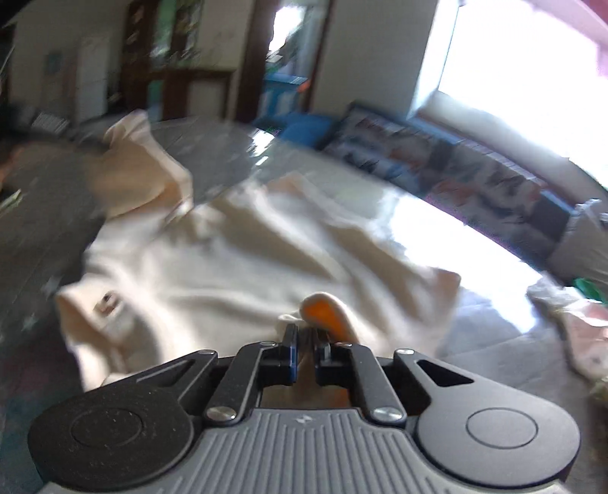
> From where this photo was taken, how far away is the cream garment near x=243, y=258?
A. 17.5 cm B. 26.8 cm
B
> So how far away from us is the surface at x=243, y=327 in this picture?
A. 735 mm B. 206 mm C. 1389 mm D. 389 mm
B
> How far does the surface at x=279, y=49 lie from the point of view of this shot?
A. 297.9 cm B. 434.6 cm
A
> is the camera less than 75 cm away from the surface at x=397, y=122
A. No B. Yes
A
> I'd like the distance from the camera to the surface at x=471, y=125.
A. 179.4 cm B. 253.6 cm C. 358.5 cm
A
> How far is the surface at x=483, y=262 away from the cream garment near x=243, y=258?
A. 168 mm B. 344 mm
B
